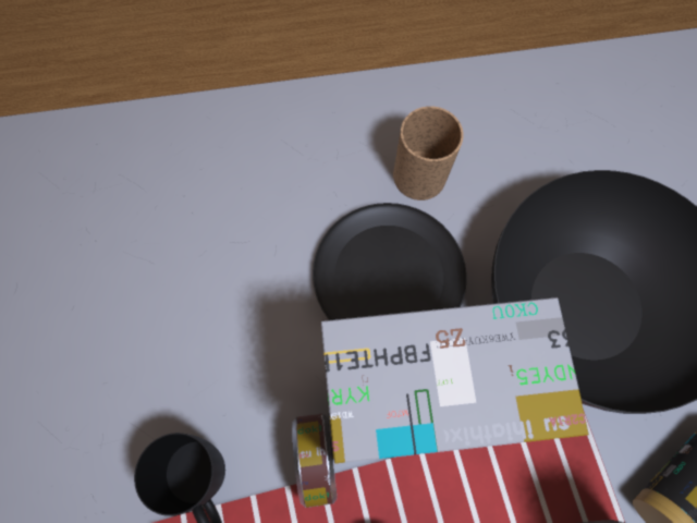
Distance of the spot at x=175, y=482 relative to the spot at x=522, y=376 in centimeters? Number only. 38.6
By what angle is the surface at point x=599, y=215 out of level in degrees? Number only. 44
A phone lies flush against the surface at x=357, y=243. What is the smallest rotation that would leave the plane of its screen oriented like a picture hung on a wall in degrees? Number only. 90
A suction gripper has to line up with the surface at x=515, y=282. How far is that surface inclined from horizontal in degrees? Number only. 36
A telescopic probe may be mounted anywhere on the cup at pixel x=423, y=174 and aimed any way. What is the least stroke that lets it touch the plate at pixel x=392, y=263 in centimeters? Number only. 1.6
